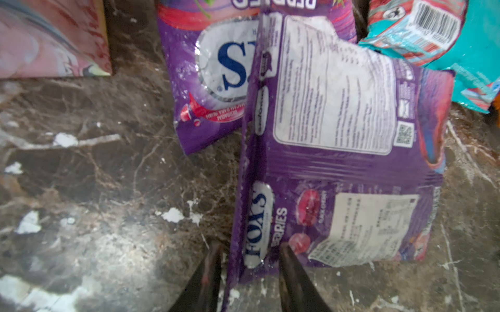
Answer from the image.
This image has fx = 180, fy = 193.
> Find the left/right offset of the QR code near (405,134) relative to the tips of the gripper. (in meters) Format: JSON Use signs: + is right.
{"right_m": 0.084}
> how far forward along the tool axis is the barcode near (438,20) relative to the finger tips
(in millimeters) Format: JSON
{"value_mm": 75}
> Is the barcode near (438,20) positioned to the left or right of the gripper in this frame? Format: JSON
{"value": "right"}
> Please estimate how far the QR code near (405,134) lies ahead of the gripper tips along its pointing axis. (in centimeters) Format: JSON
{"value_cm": 2.5}
